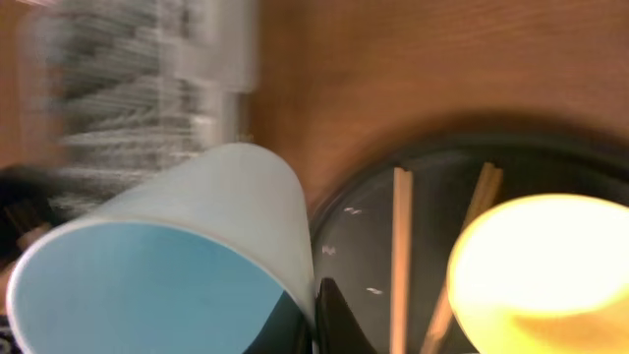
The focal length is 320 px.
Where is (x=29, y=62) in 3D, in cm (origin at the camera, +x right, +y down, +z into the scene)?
(-63.6, -25.7, 71.4)

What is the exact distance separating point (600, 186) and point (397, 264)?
15.4 cm

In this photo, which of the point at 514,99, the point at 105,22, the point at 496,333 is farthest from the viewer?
the point at 105,22

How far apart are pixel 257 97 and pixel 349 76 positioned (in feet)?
0.423

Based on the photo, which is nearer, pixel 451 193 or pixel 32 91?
pixel 451 193

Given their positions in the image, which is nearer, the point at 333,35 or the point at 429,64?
the point at 429,64

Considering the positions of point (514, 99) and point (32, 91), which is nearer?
point (514, 99)

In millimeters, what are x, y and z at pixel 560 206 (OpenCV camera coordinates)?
(144, 17, 183)

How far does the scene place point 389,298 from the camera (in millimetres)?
291

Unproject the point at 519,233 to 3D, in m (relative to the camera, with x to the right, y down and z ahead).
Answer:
(0.134, 0.037, 0.204)

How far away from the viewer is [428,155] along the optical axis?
263 millimetres

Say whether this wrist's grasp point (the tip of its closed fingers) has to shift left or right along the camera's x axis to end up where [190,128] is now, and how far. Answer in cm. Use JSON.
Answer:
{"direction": "left", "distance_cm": 12.9}

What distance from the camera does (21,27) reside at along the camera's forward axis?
27.41 inches

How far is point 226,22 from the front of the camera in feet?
1.152

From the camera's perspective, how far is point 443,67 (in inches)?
10.14

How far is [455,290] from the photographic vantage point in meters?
0.209

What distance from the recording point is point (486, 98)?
24.0 cm

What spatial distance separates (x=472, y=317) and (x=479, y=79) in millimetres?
172

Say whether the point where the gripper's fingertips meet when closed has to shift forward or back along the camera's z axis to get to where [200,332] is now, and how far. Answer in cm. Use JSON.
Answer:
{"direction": "forward", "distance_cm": 2.3}

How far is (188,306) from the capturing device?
12.2cm

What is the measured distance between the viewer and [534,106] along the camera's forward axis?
22.2 cm

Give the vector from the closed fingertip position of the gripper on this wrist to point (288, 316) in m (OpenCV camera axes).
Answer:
(-0.005, -0.005, -0.027)

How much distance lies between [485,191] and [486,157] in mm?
25

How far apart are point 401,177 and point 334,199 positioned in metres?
0.068

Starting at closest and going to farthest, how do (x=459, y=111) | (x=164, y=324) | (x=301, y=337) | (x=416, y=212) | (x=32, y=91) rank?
(x=301, y=337)
(x=164, y=324)
(x=459, y=111)
(x=416, y=212)
(x=32, y=91)

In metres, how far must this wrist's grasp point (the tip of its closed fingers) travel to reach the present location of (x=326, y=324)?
0.030

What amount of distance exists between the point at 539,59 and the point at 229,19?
0.299 metres
